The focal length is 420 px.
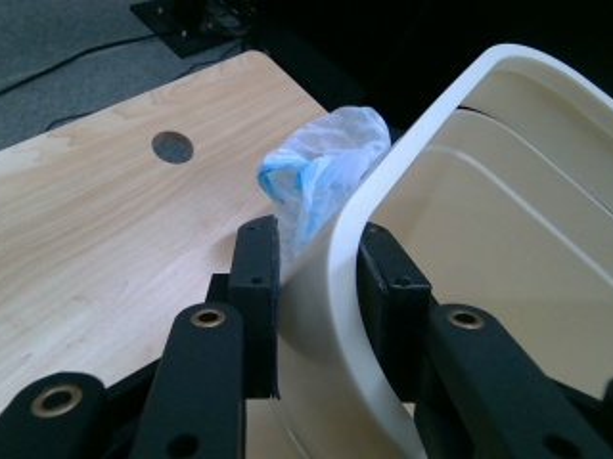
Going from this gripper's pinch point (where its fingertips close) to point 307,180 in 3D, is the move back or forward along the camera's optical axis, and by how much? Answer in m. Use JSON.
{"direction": "forward", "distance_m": 0.232}

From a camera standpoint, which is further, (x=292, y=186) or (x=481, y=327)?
(x=292, y=186)

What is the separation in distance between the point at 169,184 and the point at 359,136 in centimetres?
21.5

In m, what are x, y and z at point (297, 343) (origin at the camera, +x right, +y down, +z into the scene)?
(-0.002, 0.025, 0.091)

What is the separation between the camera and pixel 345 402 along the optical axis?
0.080 m

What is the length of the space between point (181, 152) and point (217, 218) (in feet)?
0.320

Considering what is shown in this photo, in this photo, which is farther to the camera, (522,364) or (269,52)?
(269,52)

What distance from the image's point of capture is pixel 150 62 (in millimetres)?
1432

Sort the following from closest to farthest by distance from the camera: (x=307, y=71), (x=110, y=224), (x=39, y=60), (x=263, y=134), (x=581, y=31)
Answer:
(x=110, y=224) < (x=263, y=134) < (x=581, y=31) < (x=39, y=60) < (x=307, y=71)

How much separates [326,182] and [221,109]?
0.869ft

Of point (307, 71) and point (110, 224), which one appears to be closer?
point (110, 224)

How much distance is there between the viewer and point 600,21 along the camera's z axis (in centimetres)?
95.3

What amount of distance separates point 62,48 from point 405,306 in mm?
1592

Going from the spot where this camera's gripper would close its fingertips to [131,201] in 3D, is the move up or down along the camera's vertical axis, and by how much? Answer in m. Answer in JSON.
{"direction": "up", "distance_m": 0.037}

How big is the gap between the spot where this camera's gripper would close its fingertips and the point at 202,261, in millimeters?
331

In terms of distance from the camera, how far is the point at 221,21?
1.679 metres

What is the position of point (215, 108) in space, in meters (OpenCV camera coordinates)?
(-0.121, -0.161, 0.543)

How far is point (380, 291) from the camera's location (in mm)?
78

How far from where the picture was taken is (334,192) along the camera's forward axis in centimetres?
34.7

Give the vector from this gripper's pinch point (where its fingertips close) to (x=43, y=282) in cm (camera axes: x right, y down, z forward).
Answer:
(-23.3, 3.9, 23.4)

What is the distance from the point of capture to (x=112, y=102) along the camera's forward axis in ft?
4.189

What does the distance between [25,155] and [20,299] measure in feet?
0.508

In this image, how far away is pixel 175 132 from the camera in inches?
19.43

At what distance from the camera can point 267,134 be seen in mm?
559

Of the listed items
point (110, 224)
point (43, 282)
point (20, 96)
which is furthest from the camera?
point (20, 96)

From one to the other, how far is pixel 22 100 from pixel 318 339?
1.410 meters

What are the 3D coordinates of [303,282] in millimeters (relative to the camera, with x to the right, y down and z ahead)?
(-1, 11, 91)
